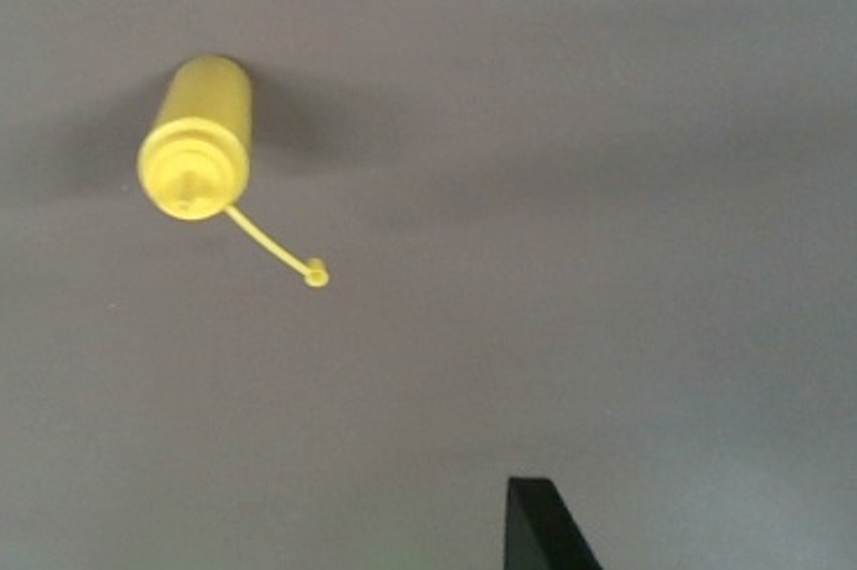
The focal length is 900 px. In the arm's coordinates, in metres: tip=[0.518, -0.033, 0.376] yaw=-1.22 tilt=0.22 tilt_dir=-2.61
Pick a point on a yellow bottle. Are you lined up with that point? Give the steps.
Yellow bottle: pixel (195, 151)
Going straight down, the gripper lands at: (257, 65)
Gap right in the picture: about -0.026 m
Gap up in the picture: about -0.004 m
Picture right, in the arm's axes = (cos(yaw), sin(yaw)) = (cos(-1.22), sin(-1.22)) = (0.344, -0.939)
Picture up, in the arm's axes = (-sin(yaw), cos(yaw)) = (0.939, 0.344)
Move = gap right * picture right + gap up * picture up = -0.026 * (0.344, -0.939) + (-0.004) * (0.939, 0.344) = (-0.013, 0.023) m
Target = tip + move = (0.518, -0.033) + (-0.013, 0.023) = (0.505, -0.010) m
Length of the move = sqrt((-0.013)^2 + 0.023^2) = 0.026 m
Lined up (within 0.02 m)? 0.026 >= 0.02, so no
